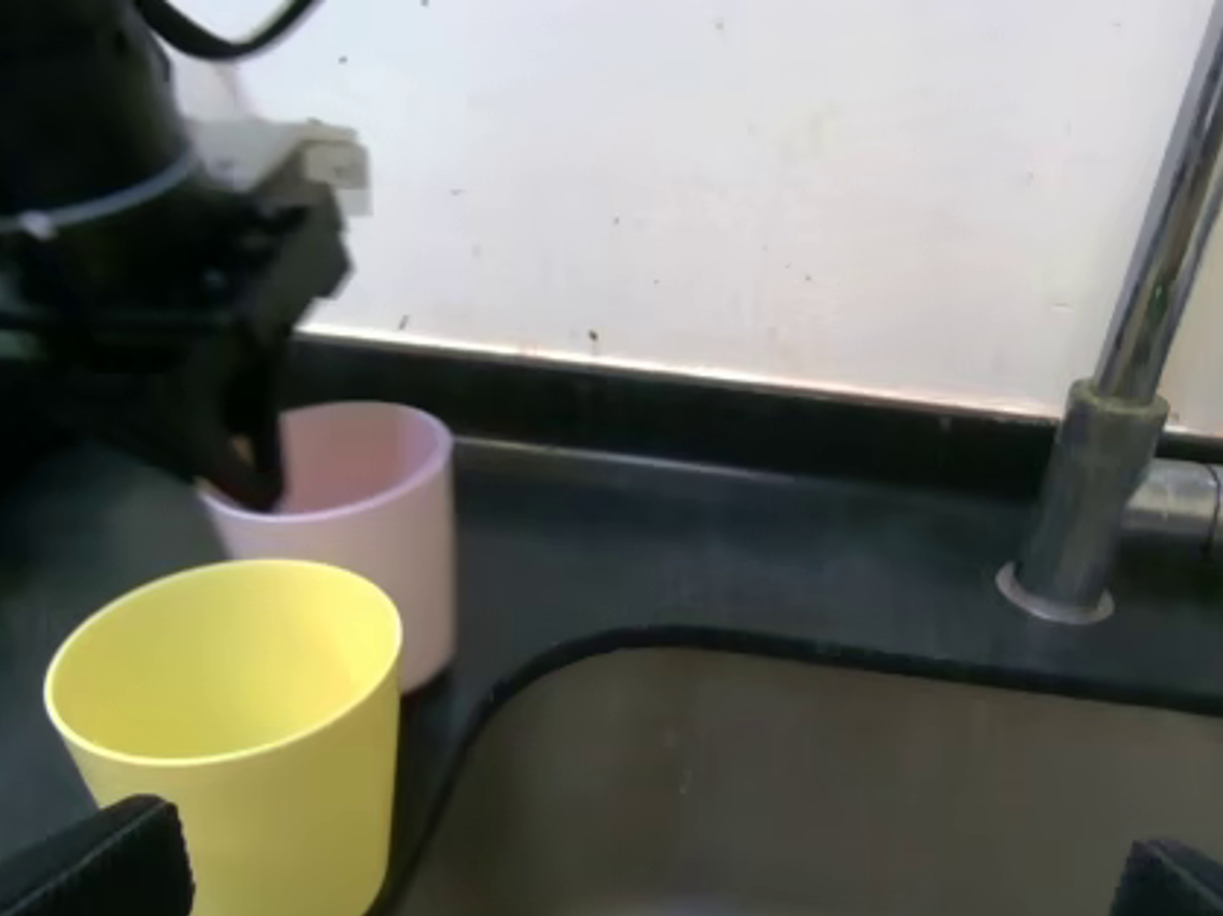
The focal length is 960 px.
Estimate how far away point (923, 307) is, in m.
0.454
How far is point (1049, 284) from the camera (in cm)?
44.2
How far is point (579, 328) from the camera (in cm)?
47.8
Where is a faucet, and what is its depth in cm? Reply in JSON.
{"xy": [1116, 494], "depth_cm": 37.1}
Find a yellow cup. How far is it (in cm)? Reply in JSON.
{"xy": [223, 695], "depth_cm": 25.7}
